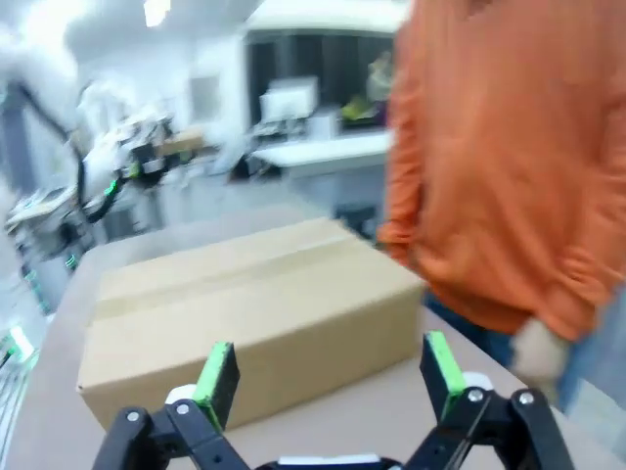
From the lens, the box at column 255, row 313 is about 0.33 m away.
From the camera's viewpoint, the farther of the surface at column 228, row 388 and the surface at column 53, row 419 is the surface at column 53, row 419.
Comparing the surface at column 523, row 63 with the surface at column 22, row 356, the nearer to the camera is the surface at column 523, row 63.
